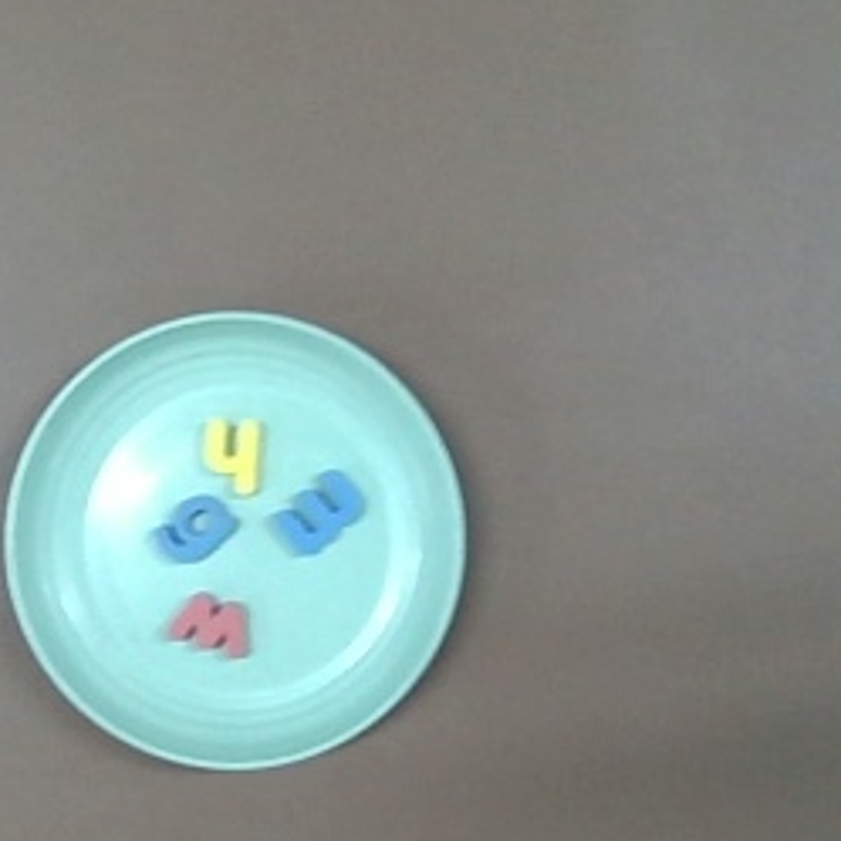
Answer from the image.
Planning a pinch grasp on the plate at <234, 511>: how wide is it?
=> 201mm
